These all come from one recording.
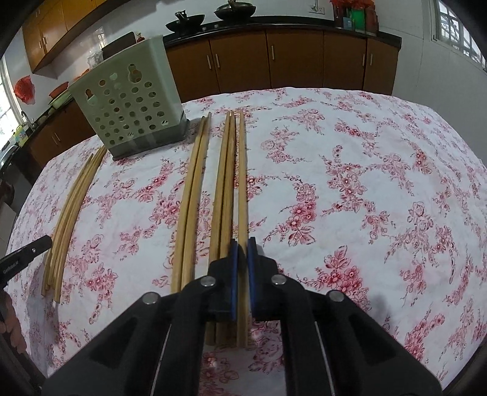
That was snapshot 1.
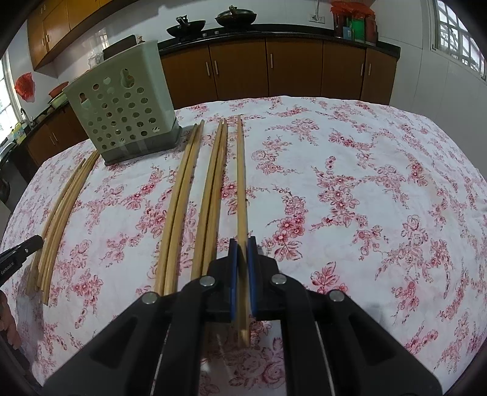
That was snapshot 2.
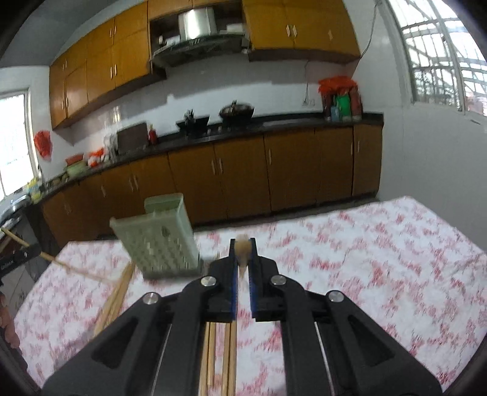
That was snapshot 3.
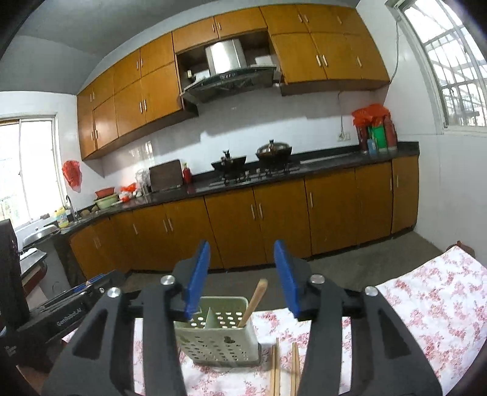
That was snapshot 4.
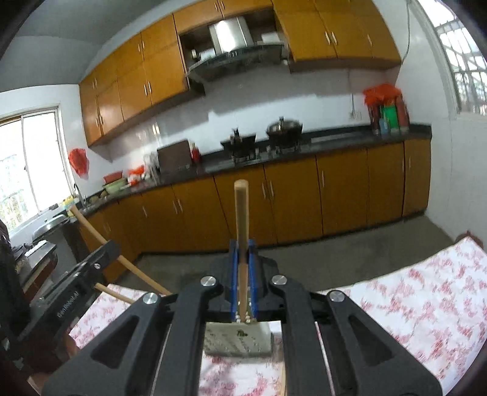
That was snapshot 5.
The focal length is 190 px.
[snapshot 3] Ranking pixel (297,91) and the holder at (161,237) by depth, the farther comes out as pixel (297,91).
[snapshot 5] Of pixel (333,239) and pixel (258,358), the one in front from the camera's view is pixel (258,358).
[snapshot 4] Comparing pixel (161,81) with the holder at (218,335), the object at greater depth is pixel (161,81).
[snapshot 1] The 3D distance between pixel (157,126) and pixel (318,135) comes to twenty centimetres.
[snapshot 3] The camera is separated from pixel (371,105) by one hundred thirty-four centimetres.
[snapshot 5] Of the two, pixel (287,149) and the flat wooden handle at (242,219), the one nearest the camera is the flat wooden handle at (242,219).
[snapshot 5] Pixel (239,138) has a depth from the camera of one hundred thirty-seven centimetres.
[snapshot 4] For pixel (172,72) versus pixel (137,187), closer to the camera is pixel (172,72).
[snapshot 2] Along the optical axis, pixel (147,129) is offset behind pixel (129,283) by nine centimetres.
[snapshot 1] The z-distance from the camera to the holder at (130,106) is eighteen centimetres.
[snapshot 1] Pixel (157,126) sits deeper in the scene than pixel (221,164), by three centimetres.
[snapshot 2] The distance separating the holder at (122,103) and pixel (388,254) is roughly thirty centimetres.
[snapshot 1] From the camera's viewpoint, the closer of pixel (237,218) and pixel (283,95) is pixel (237,218).
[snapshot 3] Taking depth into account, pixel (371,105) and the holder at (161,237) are two hundred one centimetres apart.
